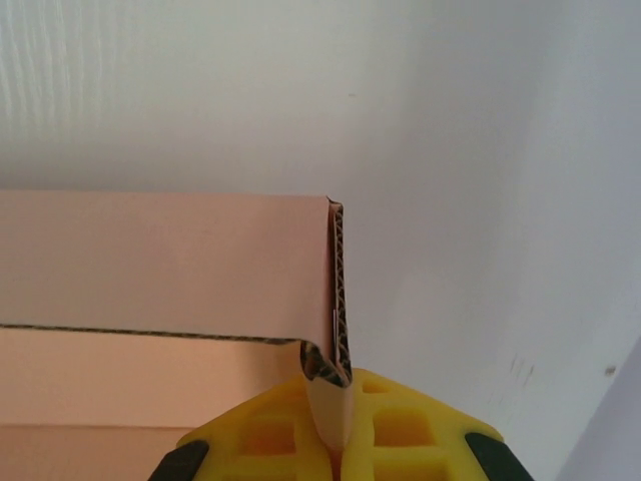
What is the depth value of the surface at [165, 80]? Give it in centimeters. Format: JSON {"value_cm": 12.2}
Tell me the distance between the camera and the surface at [446, 178]. Give it in centimeters. Format: JSON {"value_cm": 18.3}
What is the Euclidean distance between the surface at [414, 327] and the surface at [446, 178]? Give it in centimeters. Format: JSON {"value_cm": 8.7}
Quick one: depth of the surface at [539, 20]? Give it in centimeters. Format: JSON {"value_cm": 16.4}
How far away from the viewer does the surface at [101, 51] sit? Give it in centimeters. Format: JSON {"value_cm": 11.2}
Distance from camera to the surface at [414, 327]: does it exceed 15 centimetres? Format: JSON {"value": true}
Tell me how far into the scene the surface at [604, 306] sits, measured from the camera. Give it in centimeters. Format: JSON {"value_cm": 29.8}
What is the distance between the camera and the surface at [466, 134]? Give it in centimeters. Format: JSON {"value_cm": 17.6}
